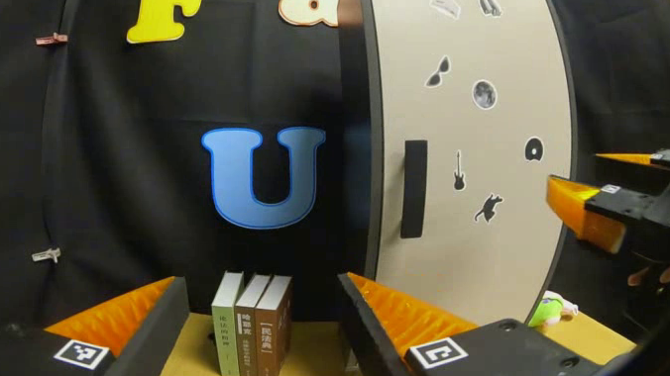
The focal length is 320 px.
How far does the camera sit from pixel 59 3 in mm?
515

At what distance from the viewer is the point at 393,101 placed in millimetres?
418

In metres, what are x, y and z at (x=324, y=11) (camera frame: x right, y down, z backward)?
(-0.006, -0.589, -0.808)

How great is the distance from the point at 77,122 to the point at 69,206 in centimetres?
27.7

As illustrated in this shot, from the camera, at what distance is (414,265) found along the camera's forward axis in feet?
1.53

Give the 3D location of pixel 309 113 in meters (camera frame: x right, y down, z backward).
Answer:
(-0.067, -0.234, -0.854)

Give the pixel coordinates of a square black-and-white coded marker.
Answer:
(81, 353)

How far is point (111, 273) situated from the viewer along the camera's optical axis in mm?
743

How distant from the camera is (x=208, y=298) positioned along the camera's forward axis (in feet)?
2.85

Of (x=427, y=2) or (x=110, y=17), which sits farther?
(x=110, y=17)

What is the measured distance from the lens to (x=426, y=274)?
0.47m

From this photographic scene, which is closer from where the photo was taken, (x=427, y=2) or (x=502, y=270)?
(x=427, y=2)

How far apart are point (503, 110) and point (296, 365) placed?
28.92 inches

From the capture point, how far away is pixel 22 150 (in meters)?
0.49

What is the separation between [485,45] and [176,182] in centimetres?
80.5

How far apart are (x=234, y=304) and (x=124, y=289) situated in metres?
0.50

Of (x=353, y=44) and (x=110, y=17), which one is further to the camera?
(x=110, y=17)

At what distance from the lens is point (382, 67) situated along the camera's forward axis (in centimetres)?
41.0
